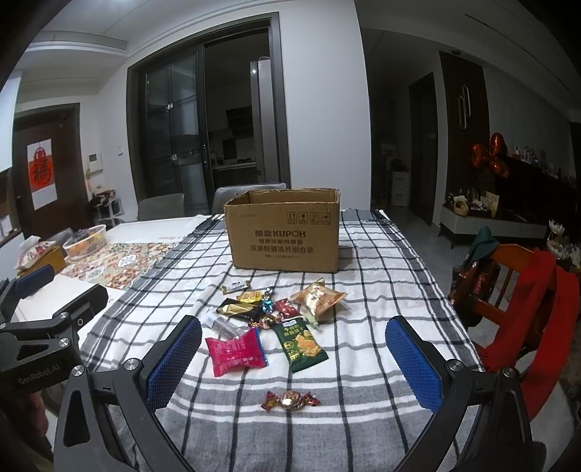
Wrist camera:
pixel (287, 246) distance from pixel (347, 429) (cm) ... 35.0
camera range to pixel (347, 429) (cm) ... 18.0
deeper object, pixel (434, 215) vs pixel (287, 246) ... pixel (434, 215)
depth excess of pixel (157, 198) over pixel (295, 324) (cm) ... 71.4
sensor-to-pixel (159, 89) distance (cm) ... 142.1
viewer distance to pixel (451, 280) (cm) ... 152.9
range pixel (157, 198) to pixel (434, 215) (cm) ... 297.7
